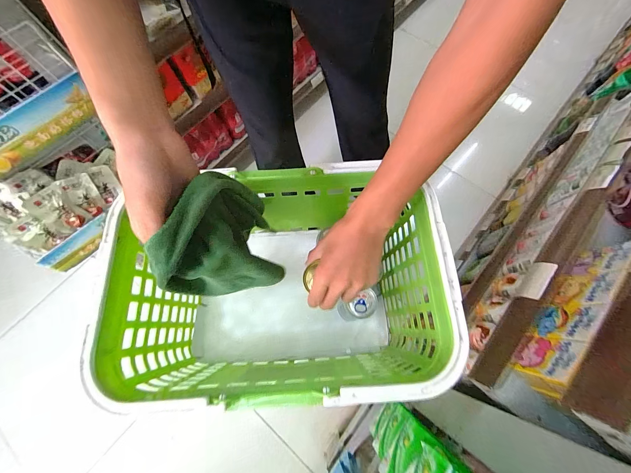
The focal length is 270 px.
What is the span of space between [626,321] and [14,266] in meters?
1.803

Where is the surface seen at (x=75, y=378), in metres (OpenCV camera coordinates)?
(-1.044, 0.616, 1.167)

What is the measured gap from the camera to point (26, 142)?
0.480 metres

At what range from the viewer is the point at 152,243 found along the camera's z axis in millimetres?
217

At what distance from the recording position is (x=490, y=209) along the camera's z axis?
989mm

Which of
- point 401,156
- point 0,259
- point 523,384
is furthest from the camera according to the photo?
point 0,259

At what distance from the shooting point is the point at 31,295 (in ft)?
3.715

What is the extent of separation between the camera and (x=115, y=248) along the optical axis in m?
0.350

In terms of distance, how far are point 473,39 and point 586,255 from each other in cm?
32.4

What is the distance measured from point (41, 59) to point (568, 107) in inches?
67.18

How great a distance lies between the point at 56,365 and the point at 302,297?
1.281m

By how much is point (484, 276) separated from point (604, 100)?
67.2cm

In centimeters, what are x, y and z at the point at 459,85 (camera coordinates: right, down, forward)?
(12.9, -13.5, 24.0)

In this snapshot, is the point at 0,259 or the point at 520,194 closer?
the point at 520,194

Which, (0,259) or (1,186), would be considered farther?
(0,259)

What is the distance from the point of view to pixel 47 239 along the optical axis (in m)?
0.648

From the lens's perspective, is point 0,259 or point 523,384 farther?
point 0,259

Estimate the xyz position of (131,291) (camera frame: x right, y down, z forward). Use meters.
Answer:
(-0.251, 0.075, 0.366)

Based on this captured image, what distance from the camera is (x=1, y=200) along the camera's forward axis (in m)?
0.576

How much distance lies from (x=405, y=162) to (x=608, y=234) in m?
0.351

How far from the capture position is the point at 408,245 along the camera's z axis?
41.4cm

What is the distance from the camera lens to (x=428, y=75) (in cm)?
26.6

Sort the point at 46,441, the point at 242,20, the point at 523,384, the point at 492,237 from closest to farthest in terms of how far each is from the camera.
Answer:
1. the point at 523,384
2. the point at 242,20
3. the point at 492,237
4. the point at 46,441
